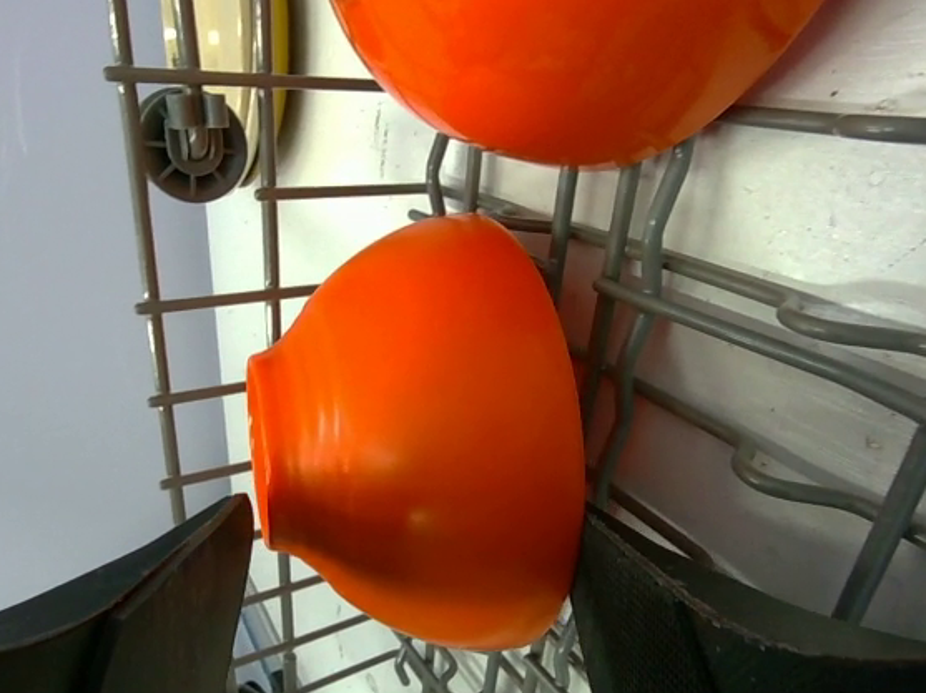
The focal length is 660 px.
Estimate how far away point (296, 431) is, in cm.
12.9
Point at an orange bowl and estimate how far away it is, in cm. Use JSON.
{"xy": [414, 403], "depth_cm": 11.9}
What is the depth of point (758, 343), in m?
0.117
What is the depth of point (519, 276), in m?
0.128
